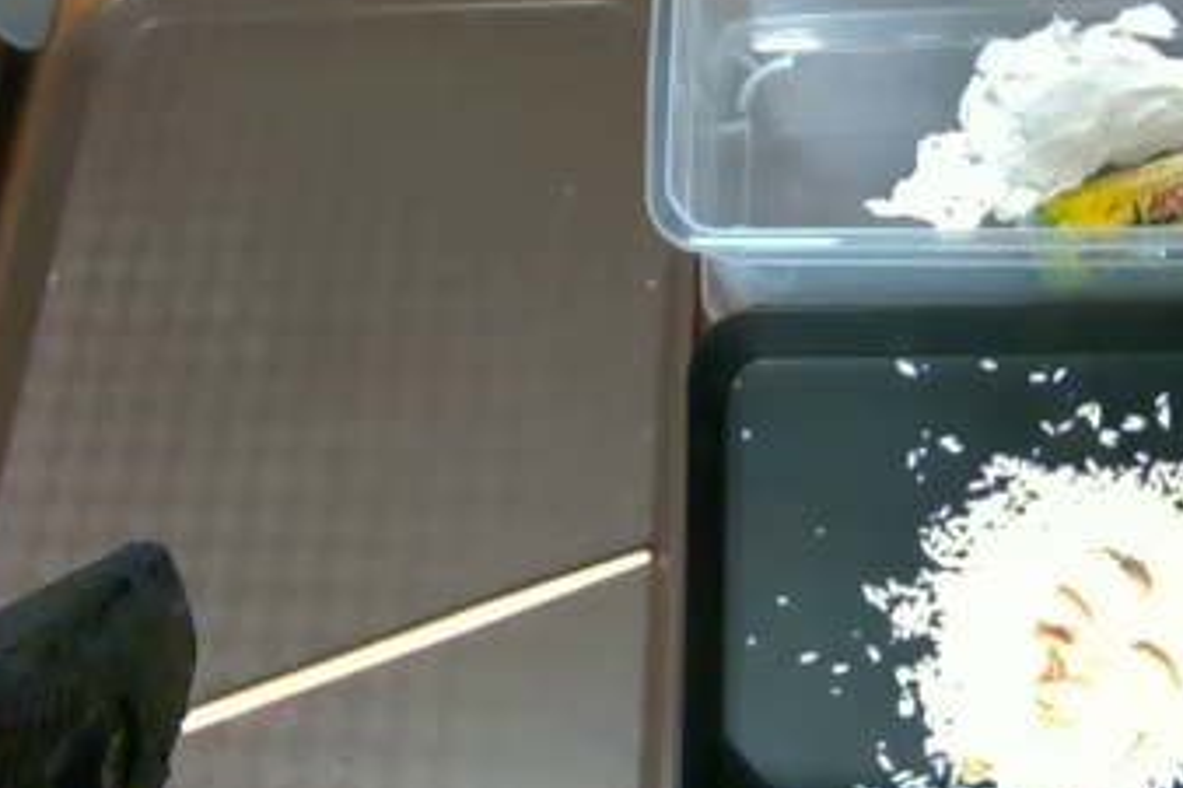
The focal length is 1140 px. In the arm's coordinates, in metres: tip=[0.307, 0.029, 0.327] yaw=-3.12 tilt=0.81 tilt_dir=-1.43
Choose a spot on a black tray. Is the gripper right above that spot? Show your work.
Black tray: pixel (810, 506)
Spot straight below the gripper: (853, 672)
Offset right in the image ≈ -0.015 m
Offset up in the image ≈ 0.057 m
Image right, in the arm's axes = (cos(yaw), sin(yaw)) = (cos(-3.12), sin(-3.12)) = (-1.000, -0.022)
Image up, in the arm's axes = (-sin(yaw), cos(yaw)) = (0.022, -1.000)
Move = offset right × image right + offset up × image up = -0.015 × (-1.000, -0.022) + 0.057 × (0.022, -1.000) = (0.016, -0.057) m
Goal = tip + move = (0.307, 0.029) + (0.016, -0.057) = (0.323, -0.028) m
Distance to move = √(0.016² + (-0.057)²) = 0.059 m
Lined up (within 0.02 m)? 0.059 ≥ 0.02, so no
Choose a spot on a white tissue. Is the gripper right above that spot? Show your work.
White tissue: pixel (1083, 103)
Spot straight below the gripper: (853, 672)
Offset right in the image ≈ 0.094 m
Offset up in the image ≈ 0.206 m
Image right, in the arm's axes = (cos(yaw), sin(yaw)) = (cos(-3.12), sin(-3.12)) = (-1.000, -0.022)
Image up, in the arm's axes = (-sin(yaw), cos(yaw)) = (0.022, -1.000)
Move = offset right × image right + offset up × image up = 0.094 × (-1.000, -0.022) + 0.206 × (0.022, -1.000) = (-0.089, -0.208) m
Goal = tip + move = (0.307, 0.029) + (-0.089, -0.208) = (0.218, -0.179) m
Distance to move = √((-0.089)² + (-0.208)²) = 0.226 m
Lined up (within 0.02 m)? 0.226 ≥ 0.02, so no
